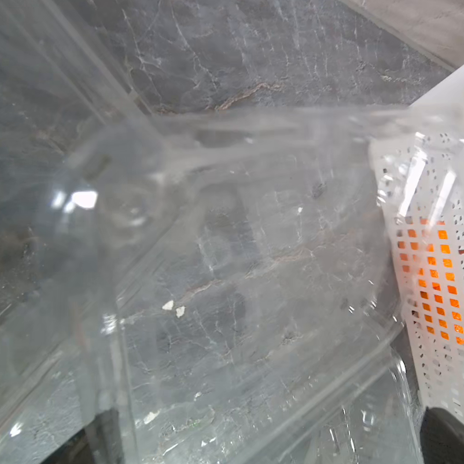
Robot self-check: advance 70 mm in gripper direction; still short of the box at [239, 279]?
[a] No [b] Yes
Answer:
[b]
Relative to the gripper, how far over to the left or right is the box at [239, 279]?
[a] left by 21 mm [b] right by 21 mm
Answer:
[a]
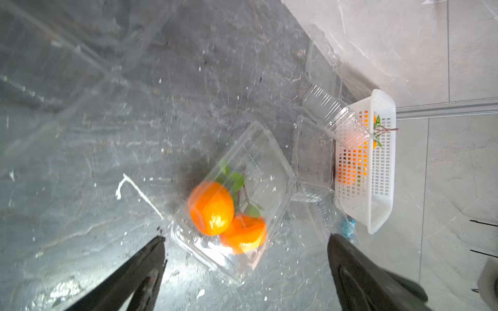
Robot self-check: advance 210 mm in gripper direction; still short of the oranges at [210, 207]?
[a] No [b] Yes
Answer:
[a]
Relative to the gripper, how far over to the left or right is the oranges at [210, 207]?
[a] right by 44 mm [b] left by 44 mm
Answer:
[b]
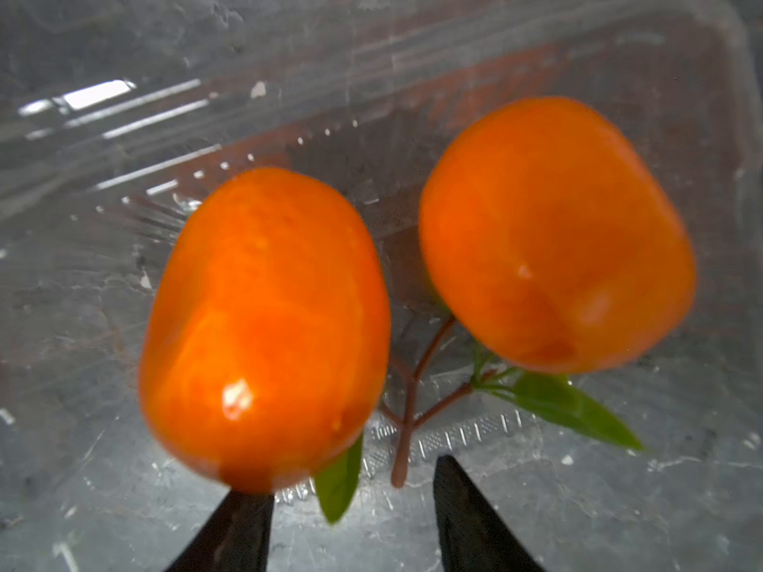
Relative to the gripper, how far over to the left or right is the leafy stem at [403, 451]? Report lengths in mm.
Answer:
Right by 17 mm.
